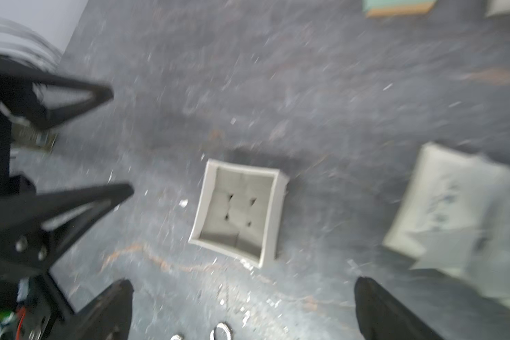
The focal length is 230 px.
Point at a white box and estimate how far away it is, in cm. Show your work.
Pixel: (243, 191)
Endpoints: (199, 202), (279, 221)
Apparent size = √((279 - 199)² + (221 - 202)²) = 82 px
Actual size ≈ 8.2 cm
Depth = focal length × actual size / apparent size = 230 × 8.2 / 82 = 23.0 cm
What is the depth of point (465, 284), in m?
0.149
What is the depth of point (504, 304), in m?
0.140
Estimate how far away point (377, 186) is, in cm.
18.4
